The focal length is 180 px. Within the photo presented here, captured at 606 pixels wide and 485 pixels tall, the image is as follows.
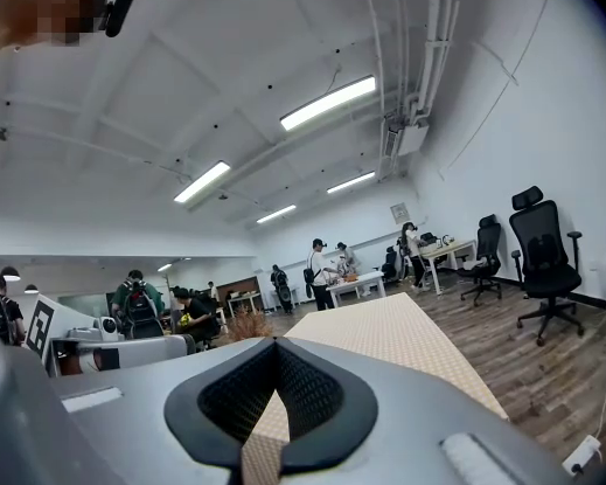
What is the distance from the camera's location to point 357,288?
4.60m

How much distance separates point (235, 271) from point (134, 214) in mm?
3688

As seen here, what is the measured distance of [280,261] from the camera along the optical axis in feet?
19.20

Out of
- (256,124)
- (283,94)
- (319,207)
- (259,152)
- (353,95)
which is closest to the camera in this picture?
(353,95)

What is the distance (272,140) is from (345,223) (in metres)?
3.24

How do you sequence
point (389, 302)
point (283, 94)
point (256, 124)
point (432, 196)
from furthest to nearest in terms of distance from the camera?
point (432, 196)
point (256, 124)
point (283, 94)
point (389, 302)

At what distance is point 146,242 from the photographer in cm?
258.9

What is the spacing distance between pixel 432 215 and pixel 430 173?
1098mm

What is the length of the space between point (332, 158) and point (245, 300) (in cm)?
512.1

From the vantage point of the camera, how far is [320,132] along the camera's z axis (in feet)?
9.57

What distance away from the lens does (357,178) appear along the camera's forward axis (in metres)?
3.94

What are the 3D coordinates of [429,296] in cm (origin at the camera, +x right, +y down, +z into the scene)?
(230.9, 94.2, 285.2)

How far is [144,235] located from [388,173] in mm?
6087

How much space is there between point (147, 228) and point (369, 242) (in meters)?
5.58

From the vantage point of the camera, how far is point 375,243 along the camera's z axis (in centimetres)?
508.9

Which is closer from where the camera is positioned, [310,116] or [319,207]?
[310,116]

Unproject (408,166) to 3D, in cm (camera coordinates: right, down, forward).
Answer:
(296.6, -209.3, 446.9)

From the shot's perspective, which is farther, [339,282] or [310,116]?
[339,282]

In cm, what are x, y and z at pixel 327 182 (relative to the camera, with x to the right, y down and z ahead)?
(69.6, -163.8, 477.2)

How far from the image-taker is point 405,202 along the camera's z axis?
4.80 m

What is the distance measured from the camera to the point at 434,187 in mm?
3465

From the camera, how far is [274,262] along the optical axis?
19.420ft

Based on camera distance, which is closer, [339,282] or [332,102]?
[332,102]
